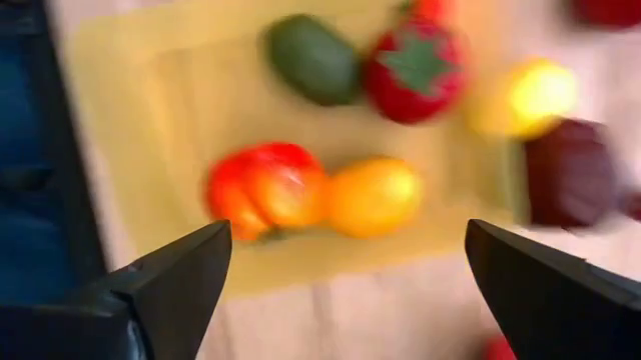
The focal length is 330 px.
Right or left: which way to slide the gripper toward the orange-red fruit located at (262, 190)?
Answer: left
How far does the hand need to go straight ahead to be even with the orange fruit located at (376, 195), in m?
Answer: 0.109
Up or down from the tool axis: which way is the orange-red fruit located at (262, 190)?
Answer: down
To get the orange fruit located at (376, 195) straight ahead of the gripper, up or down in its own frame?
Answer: down
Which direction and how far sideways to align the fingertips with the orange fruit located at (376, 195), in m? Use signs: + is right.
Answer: +0.027
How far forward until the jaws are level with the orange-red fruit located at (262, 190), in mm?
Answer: 91
